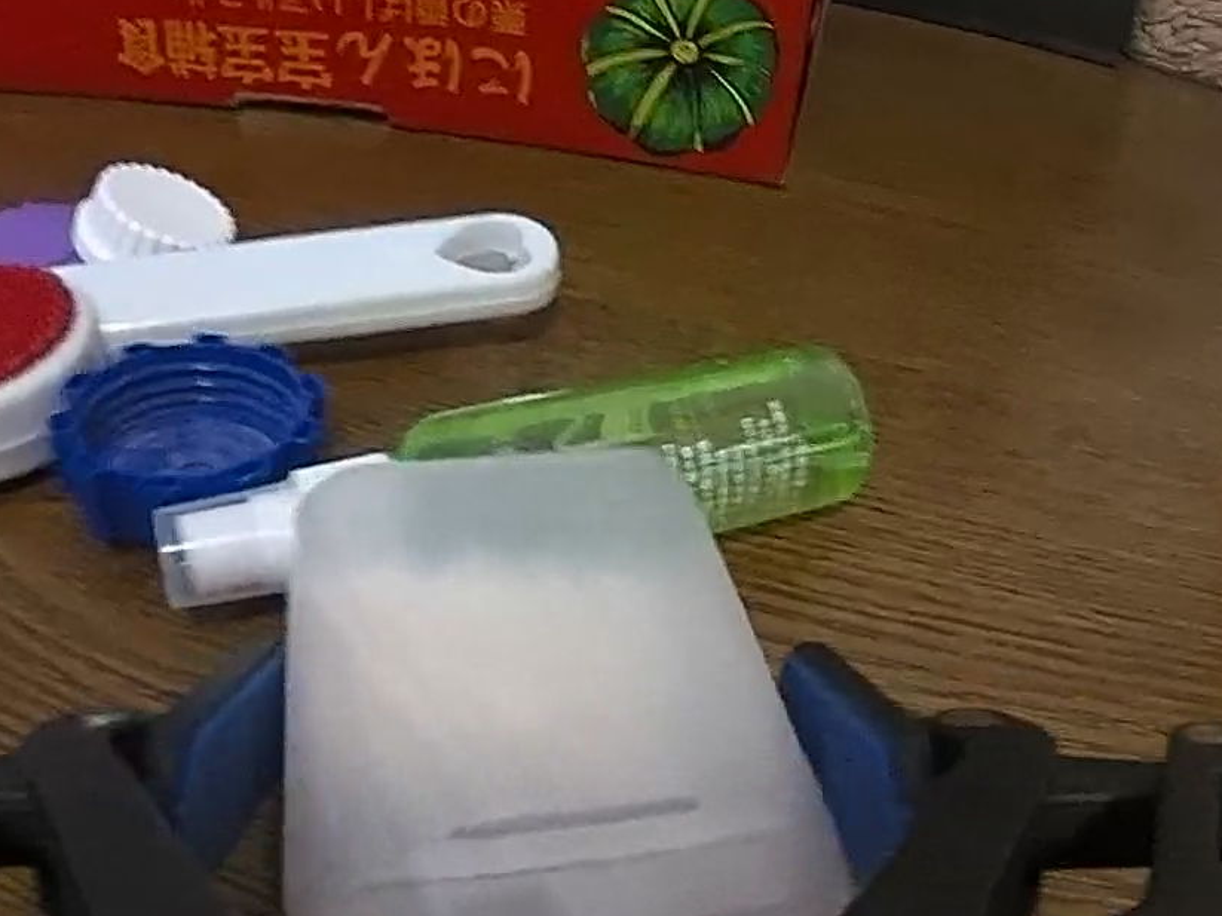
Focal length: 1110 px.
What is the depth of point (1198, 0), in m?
0.472
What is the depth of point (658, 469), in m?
0.154
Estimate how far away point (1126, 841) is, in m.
0.079
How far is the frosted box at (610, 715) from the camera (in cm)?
12.1
